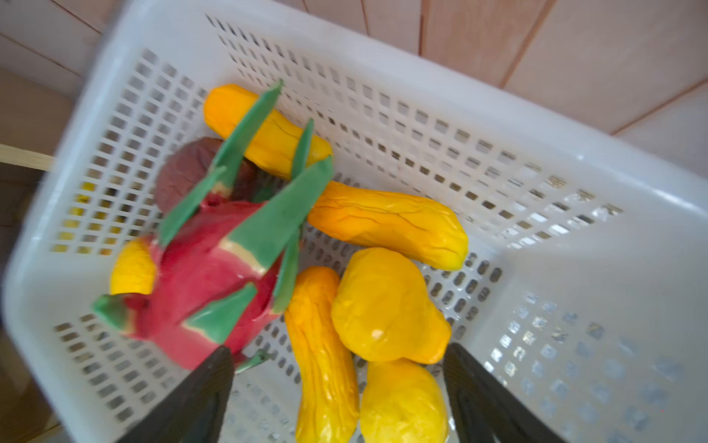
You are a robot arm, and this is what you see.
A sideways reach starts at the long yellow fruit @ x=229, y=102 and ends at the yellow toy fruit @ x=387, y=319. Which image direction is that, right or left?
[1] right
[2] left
1
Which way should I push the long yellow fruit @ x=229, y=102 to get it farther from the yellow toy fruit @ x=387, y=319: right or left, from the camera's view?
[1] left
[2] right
1
